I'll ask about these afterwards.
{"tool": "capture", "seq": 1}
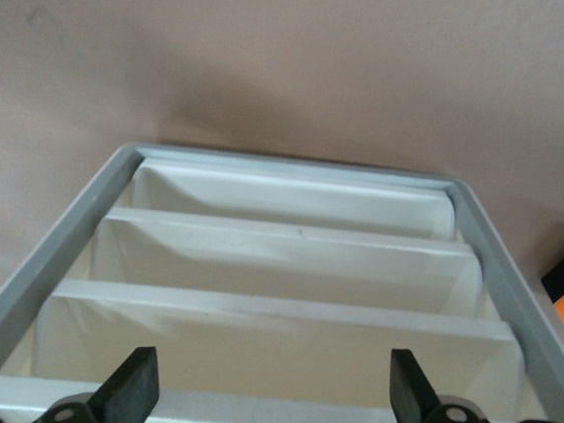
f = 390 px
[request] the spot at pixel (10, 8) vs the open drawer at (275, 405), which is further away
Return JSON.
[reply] {"answer": "spot at pixel (10, 8)"}
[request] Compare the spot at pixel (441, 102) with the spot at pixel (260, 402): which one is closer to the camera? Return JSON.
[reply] {"answer": "spot at pixel (260, 402)"}
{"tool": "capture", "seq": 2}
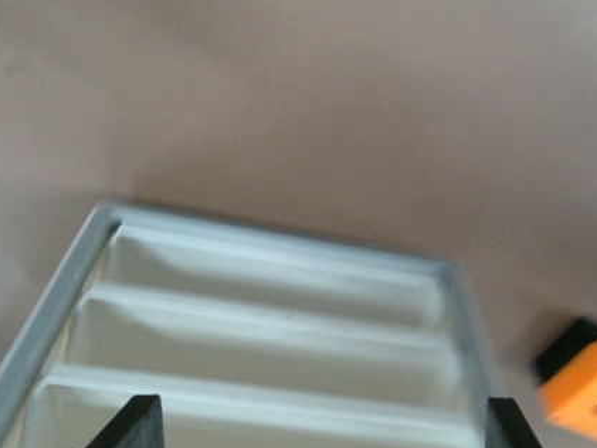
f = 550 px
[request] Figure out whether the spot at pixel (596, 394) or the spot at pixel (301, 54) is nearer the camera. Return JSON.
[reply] {"answer": "spot at pixel (301, 54)"}
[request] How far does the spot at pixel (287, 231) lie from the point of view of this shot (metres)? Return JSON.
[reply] {"answer_m": 0.44}
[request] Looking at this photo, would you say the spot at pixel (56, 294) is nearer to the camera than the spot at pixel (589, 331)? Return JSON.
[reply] {"answer": true}
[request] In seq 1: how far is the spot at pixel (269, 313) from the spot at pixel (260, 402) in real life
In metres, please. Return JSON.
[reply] {"answer_m": 0.05}
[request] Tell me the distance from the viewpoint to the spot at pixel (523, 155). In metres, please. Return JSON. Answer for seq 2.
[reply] {"answer_m": 0.39}
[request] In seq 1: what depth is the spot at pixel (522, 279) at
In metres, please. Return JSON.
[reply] {"answer_m": 0.23}
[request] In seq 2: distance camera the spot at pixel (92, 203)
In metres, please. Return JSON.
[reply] {"answer_m": 0.44}
